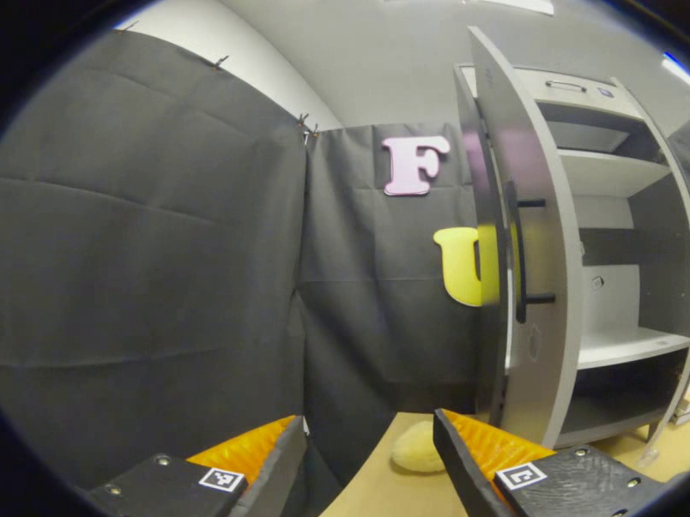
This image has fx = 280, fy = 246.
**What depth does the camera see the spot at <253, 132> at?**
97.4 cm

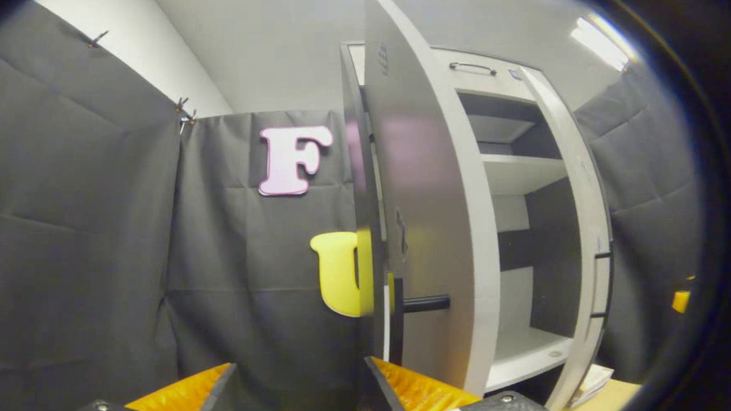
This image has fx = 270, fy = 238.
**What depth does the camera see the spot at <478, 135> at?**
70.8 cm

